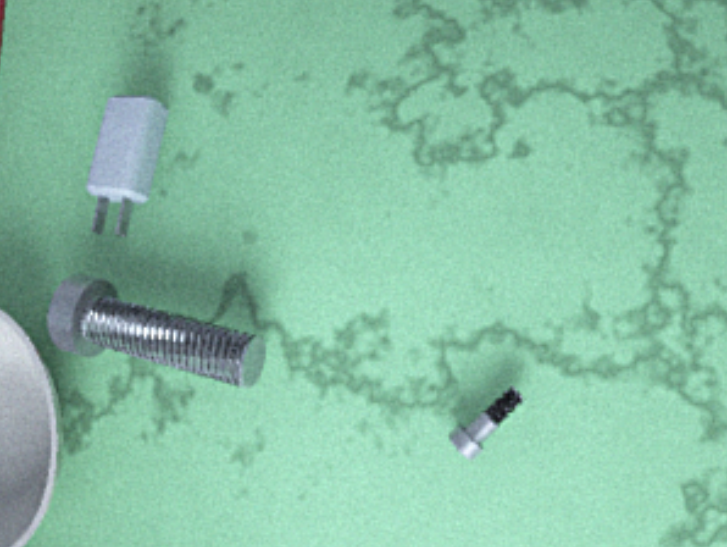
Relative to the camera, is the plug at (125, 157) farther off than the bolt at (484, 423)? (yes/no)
yes
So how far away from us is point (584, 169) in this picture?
10.1in
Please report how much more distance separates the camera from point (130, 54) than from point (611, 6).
2.2in
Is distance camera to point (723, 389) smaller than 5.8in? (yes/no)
no
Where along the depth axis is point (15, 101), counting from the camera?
13.3in
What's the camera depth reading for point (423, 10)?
11.2in
